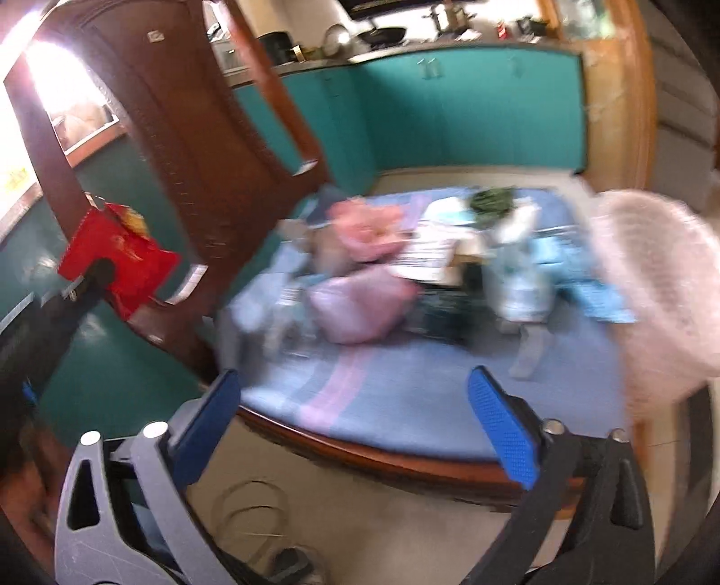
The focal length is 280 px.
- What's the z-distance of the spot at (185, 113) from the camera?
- about 23.4 centimeters
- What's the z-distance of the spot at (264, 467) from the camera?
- about 58.3 centimeters
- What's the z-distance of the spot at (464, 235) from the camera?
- about 26.8 centimeters
